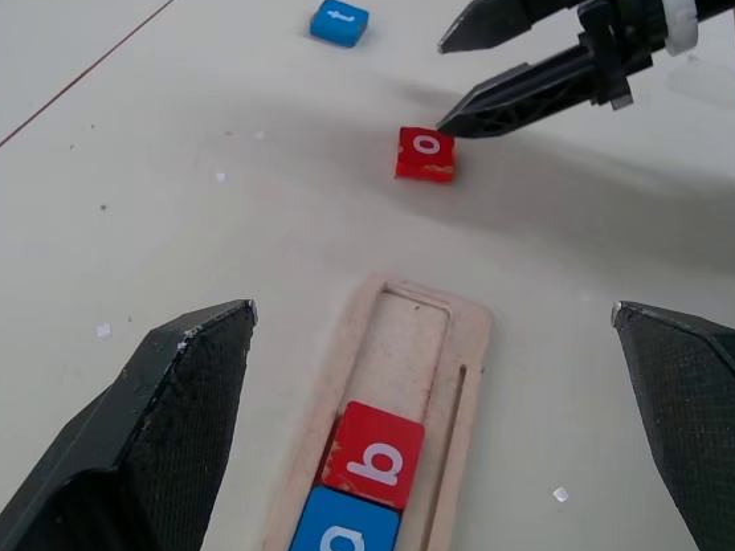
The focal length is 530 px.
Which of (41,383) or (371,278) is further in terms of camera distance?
(371,278)

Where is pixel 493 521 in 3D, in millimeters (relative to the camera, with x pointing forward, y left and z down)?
(185, -45, 89)

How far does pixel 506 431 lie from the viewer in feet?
0.669

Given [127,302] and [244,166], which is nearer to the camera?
[127,302]

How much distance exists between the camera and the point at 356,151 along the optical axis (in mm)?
275

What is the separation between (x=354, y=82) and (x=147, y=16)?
0.128m

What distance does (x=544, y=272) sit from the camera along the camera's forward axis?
0.819ft

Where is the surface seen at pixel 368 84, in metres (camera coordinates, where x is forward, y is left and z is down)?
(0.305, -0.001, -0.112)

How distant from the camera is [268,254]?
0.231 meters

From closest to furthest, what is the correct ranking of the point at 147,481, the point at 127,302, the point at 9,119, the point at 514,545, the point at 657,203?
the point at 147,481
the point at 514,545
the point at 127,302
the point at 9,119
the point at 657,203

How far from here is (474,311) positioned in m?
0.227

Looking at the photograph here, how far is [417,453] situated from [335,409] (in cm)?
3.5

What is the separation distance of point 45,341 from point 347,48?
0.762 ft

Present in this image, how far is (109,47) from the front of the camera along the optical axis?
0.290 m

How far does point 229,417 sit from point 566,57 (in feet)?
0.706

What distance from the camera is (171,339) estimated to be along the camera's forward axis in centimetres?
7.6

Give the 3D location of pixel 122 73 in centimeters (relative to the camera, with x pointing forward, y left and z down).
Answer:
(28.1, 13.0, -10.7)

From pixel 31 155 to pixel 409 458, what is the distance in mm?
215

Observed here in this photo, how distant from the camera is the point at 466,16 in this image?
286 millimetres

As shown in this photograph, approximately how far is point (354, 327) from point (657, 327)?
0.466 feet

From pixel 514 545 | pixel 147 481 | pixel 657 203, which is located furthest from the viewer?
pixel 657 203

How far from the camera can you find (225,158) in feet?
0.847
